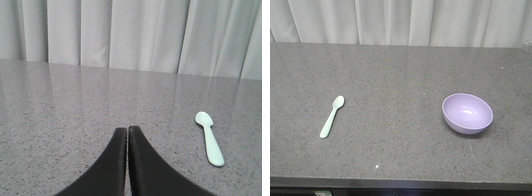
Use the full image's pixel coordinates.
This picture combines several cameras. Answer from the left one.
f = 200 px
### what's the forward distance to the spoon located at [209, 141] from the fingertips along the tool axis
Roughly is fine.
180 millimetres.

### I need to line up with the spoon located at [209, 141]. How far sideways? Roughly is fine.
142 millimetres to the right.

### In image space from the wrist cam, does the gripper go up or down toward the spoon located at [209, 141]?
Down.

